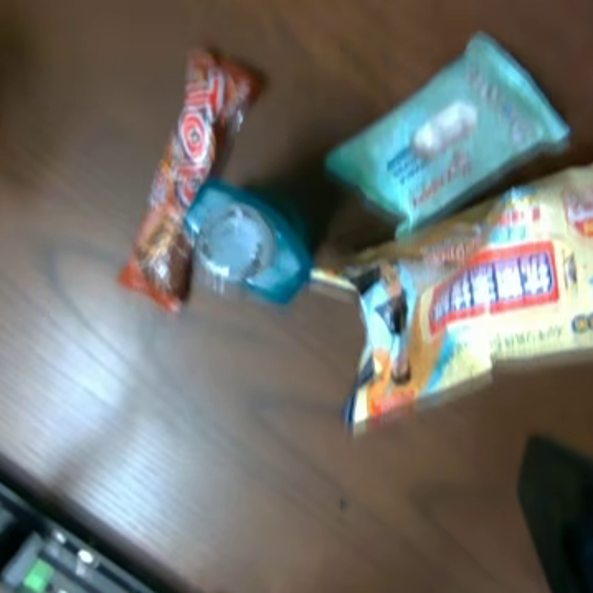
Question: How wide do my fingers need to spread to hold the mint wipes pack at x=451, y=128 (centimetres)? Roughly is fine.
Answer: 8

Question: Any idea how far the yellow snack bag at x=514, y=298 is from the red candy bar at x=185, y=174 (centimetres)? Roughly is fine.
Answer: 23

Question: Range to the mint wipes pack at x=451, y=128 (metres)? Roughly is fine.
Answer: 0.33

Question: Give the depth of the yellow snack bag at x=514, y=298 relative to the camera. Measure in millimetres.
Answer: 330

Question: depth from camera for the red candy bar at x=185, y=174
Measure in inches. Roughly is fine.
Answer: 14

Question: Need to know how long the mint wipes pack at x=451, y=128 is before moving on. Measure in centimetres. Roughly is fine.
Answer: 13

